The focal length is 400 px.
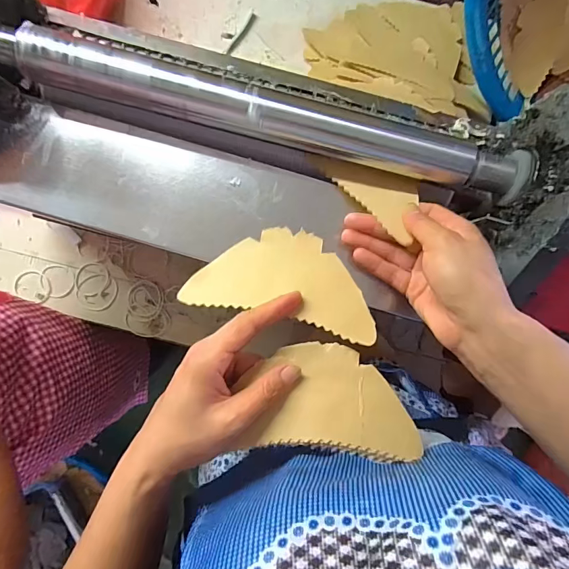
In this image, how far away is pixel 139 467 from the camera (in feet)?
0.88

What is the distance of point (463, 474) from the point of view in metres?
0.29

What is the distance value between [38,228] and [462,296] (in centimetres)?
53.7

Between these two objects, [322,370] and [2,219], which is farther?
[2,219]

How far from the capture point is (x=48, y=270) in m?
0.54

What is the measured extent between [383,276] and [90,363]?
409 mm

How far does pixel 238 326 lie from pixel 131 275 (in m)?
0.32

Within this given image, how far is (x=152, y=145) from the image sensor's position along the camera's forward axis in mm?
357

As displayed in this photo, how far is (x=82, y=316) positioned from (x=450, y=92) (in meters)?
0.56

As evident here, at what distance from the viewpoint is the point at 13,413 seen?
406 mm

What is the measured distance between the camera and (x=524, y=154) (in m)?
0.33

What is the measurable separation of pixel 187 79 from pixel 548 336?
318 mm

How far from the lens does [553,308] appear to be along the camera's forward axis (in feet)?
1.26

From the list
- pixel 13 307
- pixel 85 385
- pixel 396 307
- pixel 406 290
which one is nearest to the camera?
pixel 406 290

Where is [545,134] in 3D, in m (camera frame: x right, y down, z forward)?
(0.216, -0.124, 0.329)

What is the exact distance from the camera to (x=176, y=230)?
355 millimetres

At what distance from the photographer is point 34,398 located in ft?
1.41

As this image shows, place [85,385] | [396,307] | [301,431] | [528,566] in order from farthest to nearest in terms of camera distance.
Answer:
1. [85,385]
2. [396,307]
3. [301,431]
4. [528,566]

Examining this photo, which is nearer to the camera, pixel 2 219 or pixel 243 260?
pixel 243 260

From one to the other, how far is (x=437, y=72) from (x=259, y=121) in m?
0.32

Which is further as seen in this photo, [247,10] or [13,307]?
[247,10]

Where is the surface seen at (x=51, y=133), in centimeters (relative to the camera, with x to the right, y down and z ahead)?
(-20.6, -13.4, 35.2)

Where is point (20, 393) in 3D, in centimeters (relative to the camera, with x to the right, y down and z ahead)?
(-27.8, 11.5, 41.8)
